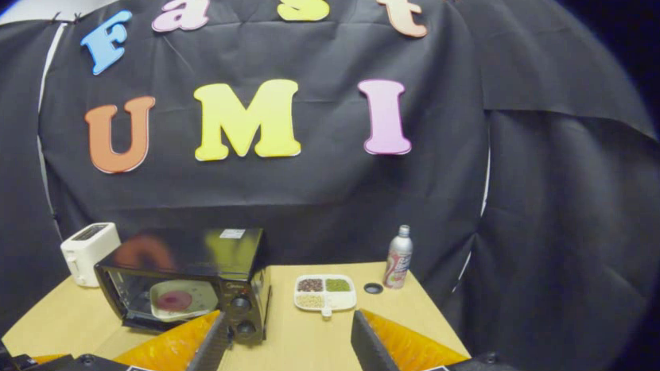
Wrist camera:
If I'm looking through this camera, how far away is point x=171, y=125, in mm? 719
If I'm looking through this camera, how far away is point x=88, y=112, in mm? 578
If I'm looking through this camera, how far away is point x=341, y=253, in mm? 895
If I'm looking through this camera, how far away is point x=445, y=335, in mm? 449
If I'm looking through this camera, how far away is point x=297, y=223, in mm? 853
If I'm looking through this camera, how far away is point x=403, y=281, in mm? 662
